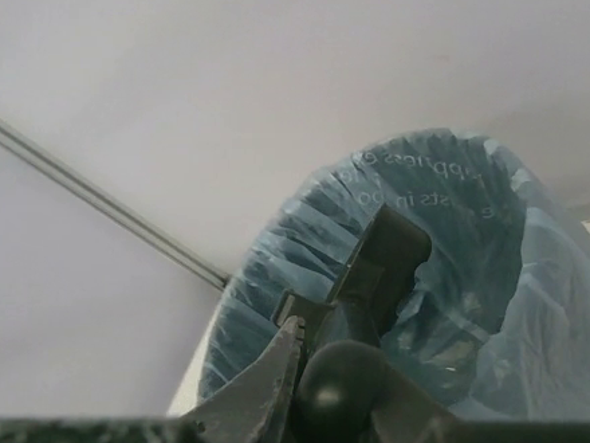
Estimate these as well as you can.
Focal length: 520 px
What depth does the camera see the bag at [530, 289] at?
Around 19.1 cm.
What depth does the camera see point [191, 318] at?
Around 106.2 cm.
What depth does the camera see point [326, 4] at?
Around 47.7 cm.
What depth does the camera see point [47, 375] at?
Around 87.9 cm.
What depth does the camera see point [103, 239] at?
Around 98.0 cm.
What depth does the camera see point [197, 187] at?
Around 83.1 cm.
